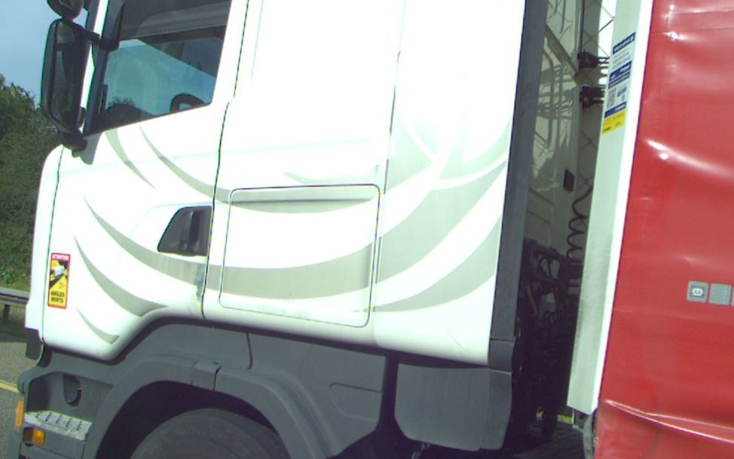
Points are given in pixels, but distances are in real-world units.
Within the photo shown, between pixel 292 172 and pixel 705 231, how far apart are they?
1.41 metres

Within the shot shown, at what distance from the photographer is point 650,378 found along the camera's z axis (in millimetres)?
2070

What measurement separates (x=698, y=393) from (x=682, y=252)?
14.4 inches

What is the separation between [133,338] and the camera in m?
3.05

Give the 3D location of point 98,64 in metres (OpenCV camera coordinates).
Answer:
(-1.13, -0.66, 3.15)

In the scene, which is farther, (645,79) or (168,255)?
(168,255)

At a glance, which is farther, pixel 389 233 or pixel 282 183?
pixel 282 183

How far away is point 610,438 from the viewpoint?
4.11m

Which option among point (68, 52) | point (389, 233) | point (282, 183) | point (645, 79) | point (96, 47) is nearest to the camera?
point (645, 79)

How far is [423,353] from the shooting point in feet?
7.89

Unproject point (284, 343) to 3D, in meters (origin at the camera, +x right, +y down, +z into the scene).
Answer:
(-0.30, 0.40, 2.69)

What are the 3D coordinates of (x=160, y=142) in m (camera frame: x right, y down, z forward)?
(-0.86, -0.34, 3.09)

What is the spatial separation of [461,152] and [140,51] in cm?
158

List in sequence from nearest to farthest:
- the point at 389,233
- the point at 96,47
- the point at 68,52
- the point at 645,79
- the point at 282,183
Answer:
the point at 645,79, the point at 389,233, the point at 282,183, the point at 68,52, the point at 96,47

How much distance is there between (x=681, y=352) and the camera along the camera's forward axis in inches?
79.4

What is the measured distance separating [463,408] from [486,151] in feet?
6.47

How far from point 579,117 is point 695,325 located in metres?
0.66

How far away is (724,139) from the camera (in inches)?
79.7

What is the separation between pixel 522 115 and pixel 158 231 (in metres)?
1.54

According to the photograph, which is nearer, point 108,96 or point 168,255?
point 168,255

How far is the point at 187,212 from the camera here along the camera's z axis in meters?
2.97

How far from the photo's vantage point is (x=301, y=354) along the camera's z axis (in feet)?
8.76

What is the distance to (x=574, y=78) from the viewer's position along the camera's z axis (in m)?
2.23
